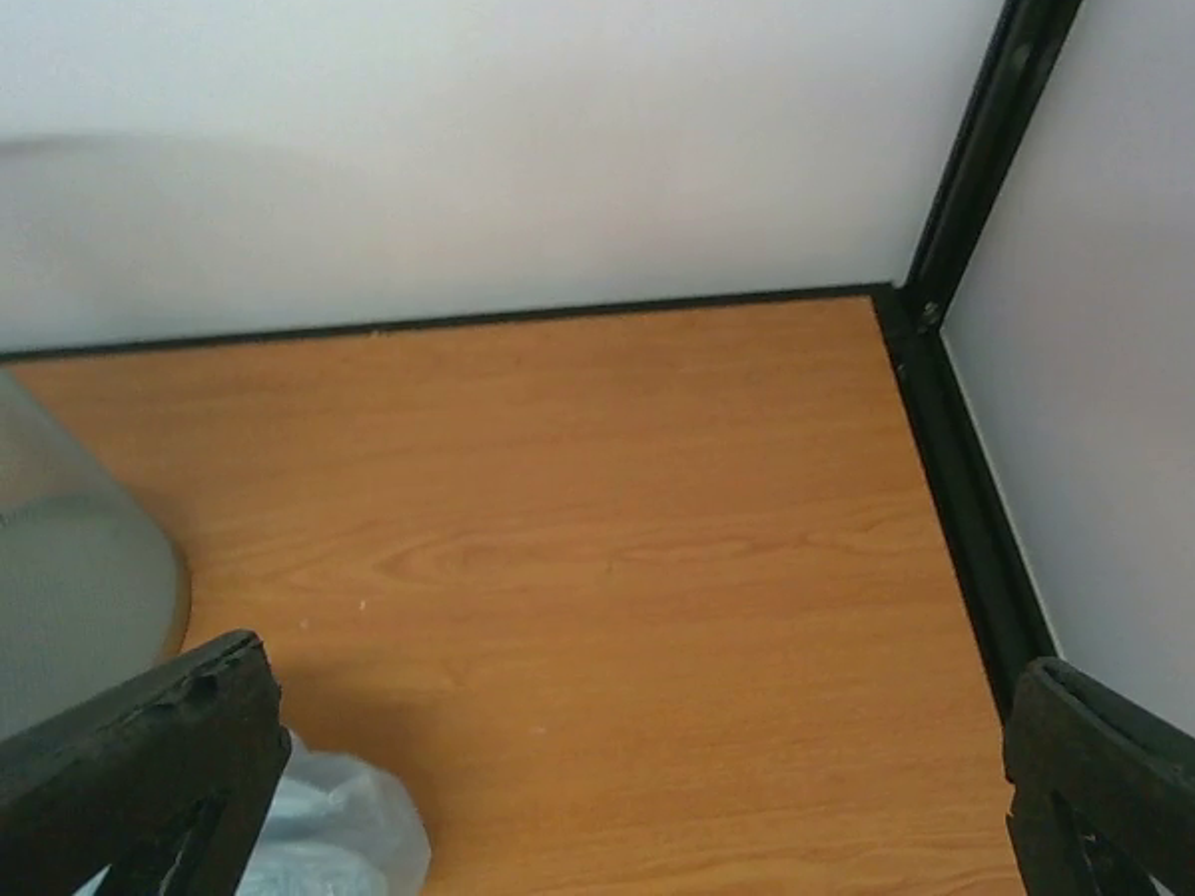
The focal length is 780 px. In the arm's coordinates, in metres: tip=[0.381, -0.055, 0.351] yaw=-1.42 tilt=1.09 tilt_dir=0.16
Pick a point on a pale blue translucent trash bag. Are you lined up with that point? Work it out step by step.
Pale blue translucent trash bag: at (344, 835)
Spot straight below the gripper: (667, 886)
Error right in the picture ≈ -0.141 m
Error up in the picture ≈ 0.014 m
Picture right, in the arm's axes = (cos(yaw), sin(yaw)) = (cos(-1.42), sin(-1.42)) = (0.150, -0.989)
Picture up, in the arm's axes = (-sin(yaw), cos(yaw)) = (0.989, 0.150)
Move = error right × picture right + error up × picture up = -0.141 × (0.150, -0.989) + 0.014 × (0.989, 0.150) = (-0.007, 0.142) m
Goal = tip + move = (0.381, -0.055) + (-0.007, 0.142) = (0.374, 0.087) m
Length of the move = √((-0.007)² + 0.142²) = 0.142 m
Lined up (within 0.02 m)? 0.142 ≥ 0.02, so no
